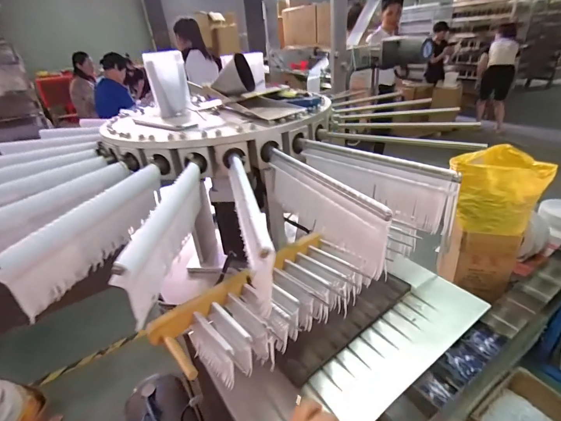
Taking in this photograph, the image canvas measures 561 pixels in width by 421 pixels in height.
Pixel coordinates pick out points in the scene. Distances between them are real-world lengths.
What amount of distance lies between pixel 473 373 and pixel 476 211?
73.6 centimetres

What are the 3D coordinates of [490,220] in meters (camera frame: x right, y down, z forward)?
(0.983, 0.044, 1.460)

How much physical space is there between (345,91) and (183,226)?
0.760 metres

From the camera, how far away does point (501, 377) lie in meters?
1.234

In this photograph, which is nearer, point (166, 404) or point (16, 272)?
point (16, 272)

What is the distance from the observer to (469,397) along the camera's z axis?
1141 mm

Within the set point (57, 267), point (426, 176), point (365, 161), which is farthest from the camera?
point (365, 161)

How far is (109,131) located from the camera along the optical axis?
1.587 feet

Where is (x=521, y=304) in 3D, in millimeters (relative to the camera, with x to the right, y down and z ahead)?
(1069, 414, 1386)

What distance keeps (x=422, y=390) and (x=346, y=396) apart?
2.601 feet

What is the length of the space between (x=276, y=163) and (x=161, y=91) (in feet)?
0.926

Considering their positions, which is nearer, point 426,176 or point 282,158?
point 426,176

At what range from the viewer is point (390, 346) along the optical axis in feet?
1.719

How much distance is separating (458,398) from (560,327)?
0.625 meters

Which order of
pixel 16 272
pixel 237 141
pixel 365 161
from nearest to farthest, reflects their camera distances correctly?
pixel 16 272 < pixel 365 161 < pixel 237 141

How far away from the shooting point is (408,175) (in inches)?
13.69

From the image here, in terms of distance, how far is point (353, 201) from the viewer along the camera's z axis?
0.972 ft

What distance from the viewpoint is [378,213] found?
0.273 m

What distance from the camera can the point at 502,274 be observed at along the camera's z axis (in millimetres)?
1546

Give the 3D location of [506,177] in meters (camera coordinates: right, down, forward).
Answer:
(0.978, -0.142, 1.352)

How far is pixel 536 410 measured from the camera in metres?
1.270

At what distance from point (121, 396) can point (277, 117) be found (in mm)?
1722

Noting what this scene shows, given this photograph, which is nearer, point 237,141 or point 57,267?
point 57,267
